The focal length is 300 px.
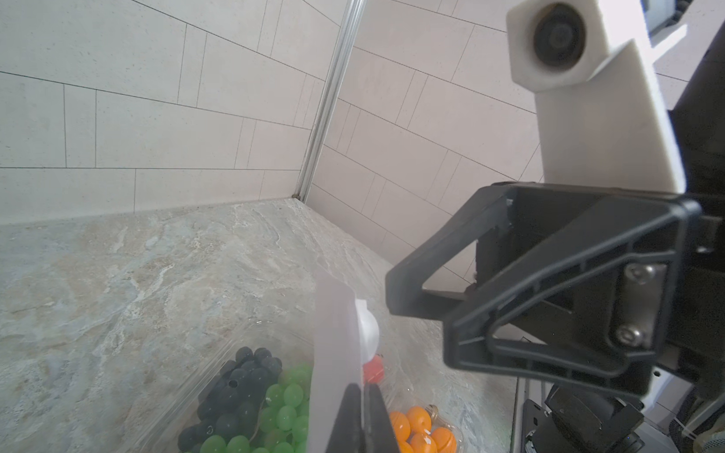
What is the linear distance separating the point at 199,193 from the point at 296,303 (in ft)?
1.189

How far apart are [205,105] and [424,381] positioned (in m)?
0.613

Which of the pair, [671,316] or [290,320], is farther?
[290,320]

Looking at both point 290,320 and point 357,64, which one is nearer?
point 290,320

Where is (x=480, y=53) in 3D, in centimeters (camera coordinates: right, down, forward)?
(24.8, -34.3, 62.0)

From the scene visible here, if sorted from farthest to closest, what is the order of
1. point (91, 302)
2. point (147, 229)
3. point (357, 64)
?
1. point (357, 64)
2. point (147, 229)
3. point (91, 302)

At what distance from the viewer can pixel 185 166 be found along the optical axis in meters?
0.611

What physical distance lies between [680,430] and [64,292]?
961mm

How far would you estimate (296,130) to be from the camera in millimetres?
795

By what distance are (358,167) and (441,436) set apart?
61.6 cm

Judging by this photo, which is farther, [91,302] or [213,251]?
[213,251]

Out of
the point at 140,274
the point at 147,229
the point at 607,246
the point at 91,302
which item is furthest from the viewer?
the point at 147,229

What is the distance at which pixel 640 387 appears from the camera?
0.355ft

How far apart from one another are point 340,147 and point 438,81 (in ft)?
0.997

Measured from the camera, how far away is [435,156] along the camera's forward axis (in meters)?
0.708

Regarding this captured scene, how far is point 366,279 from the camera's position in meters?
0.633

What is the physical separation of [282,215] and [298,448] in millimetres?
554

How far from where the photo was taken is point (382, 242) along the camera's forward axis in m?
0.827

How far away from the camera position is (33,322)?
314 millimetres

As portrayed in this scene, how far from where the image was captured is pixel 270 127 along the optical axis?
724 millimetres

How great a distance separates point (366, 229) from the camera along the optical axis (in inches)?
33.22

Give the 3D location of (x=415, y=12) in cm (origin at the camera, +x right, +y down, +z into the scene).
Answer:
(12.0, -45.5, 66.7)

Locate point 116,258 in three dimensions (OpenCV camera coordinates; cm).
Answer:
(-35.7, 4.2, 42.8)
